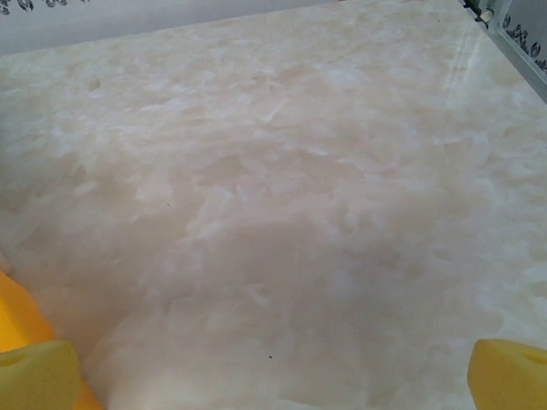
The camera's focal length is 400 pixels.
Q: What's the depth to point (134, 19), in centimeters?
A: 42.8 cm.
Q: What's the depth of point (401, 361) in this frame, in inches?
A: 8.0 in.
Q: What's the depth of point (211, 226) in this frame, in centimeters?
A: 26.6 cm.
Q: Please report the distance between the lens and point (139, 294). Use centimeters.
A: 24.0 cm.
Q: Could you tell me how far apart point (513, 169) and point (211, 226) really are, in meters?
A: 0.210 m.
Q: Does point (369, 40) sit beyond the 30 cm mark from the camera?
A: Yes.
